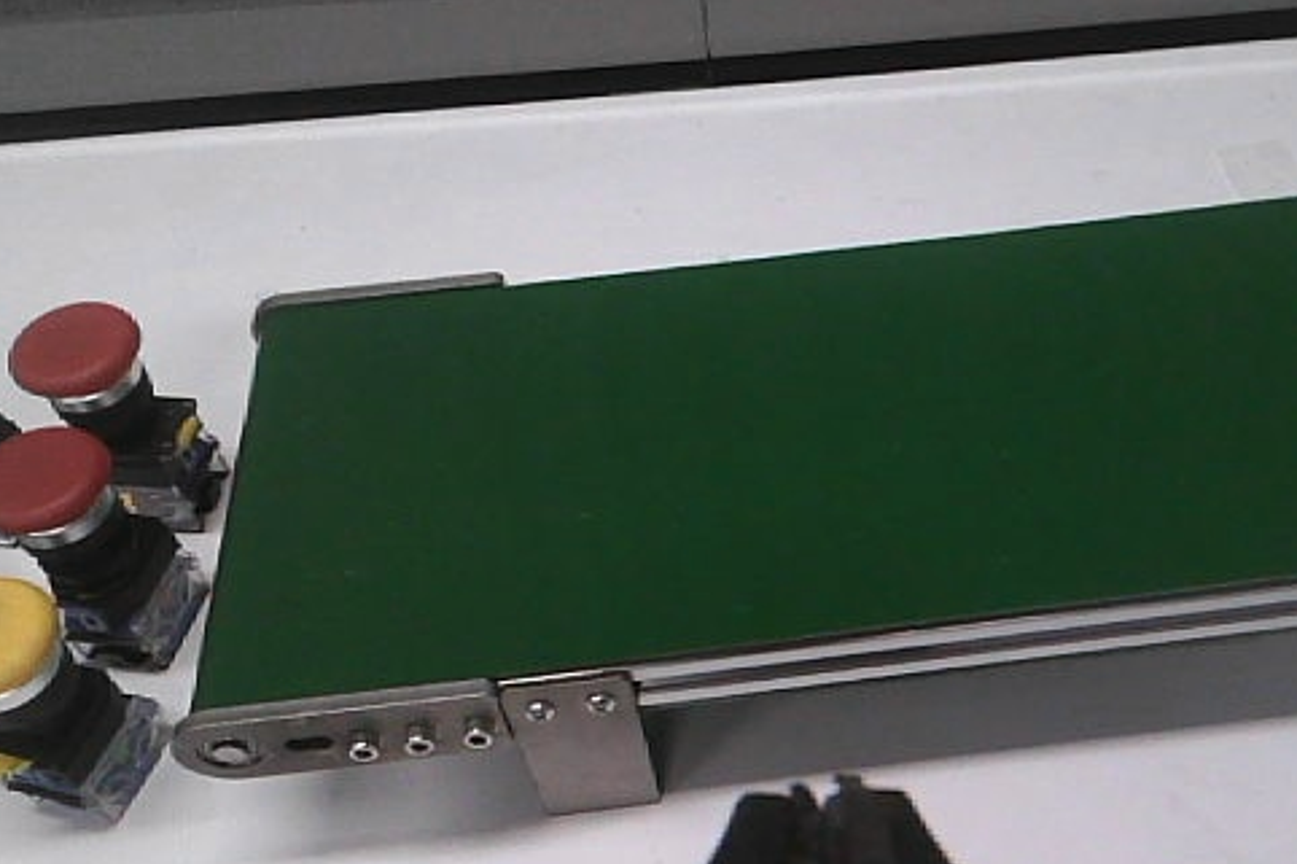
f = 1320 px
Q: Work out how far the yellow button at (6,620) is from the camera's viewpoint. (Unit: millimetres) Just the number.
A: 344
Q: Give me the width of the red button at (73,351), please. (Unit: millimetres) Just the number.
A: 37
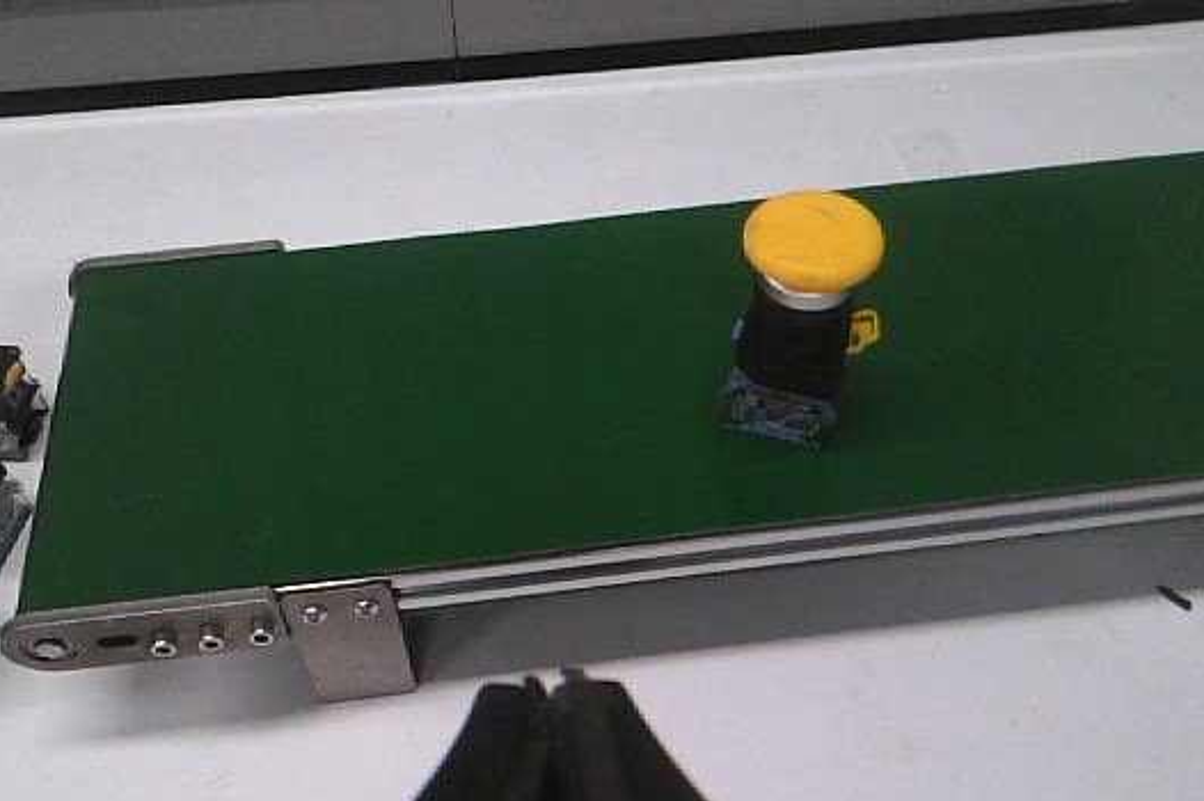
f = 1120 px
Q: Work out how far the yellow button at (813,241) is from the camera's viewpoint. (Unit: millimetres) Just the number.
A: 317
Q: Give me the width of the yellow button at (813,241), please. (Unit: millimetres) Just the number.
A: 39
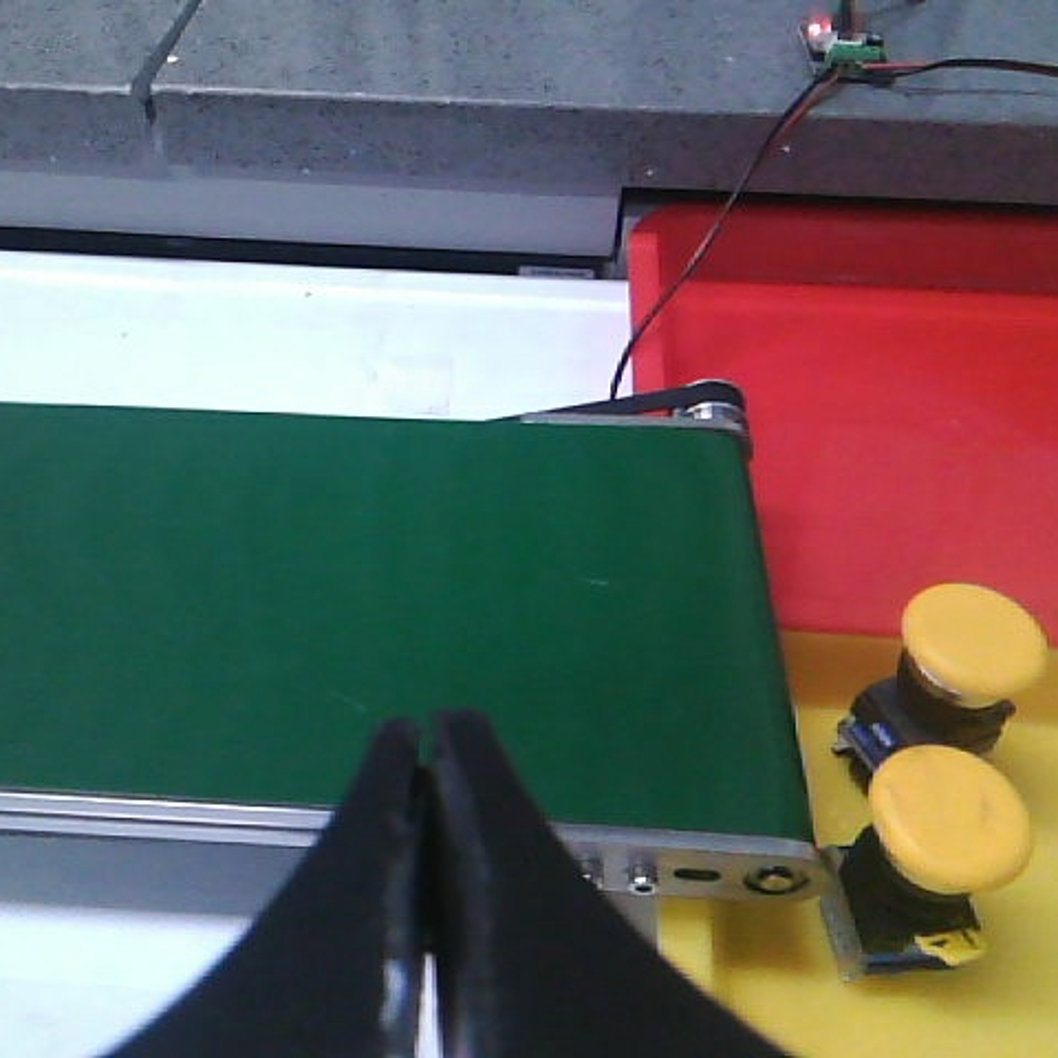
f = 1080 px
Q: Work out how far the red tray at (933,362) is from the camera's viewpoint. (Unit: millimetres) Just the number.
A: 495
